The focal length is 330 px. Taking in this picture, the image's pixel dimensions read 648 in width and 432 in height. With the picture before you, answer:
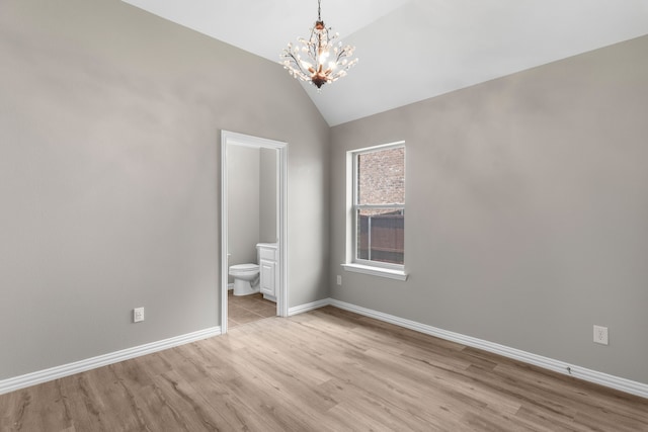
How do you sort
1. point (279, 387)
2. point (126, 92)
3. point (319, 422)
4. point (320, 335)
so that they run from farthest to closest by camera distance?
point (320, 335), point (126, 92), point (279, 387), point (319, 422)

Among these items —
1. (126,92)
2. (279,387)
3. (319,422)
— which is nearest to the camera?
(319,422)

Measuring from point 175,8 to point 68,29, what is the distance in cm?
86

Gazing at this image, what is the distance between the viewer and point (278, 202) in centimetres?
412

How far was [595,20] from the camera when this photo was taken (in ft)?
7.64

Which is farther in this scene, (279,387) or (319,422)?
(279,387)

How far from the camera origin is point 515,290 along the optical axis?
9.59ft

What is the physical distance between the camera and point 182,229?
323cm

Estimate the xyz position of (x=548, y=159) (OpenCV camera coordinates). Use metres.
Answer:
(1.86, -0.47, 2.73)

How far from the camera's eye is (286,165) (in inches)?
161

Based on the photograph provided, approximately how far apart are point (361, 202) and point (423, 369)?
2.24 meters

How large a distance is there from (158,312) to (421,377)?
7.88ft

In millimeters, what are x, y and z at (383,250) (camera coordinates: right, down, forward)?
(742, 431, 4129)

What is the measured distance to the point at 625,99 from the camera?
7.84 feet

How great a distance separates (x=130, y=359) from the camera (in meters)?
2.90

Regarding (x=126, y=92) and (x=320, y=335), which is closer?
(x=126, y=92)

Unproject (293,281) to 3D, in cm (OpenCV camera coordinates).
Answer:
(-39, 84, 420)

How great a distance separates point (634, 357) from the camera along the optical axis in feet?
7.82

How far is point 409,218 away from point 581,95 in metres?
1.82

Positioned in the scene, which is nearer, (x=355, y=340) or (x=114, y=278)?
(x=114, y=278)

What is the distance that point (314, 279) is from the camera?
14.6 ft

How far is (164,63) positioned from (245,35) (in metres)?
0.85

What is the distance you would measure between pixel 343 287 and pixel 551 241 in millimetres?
2478
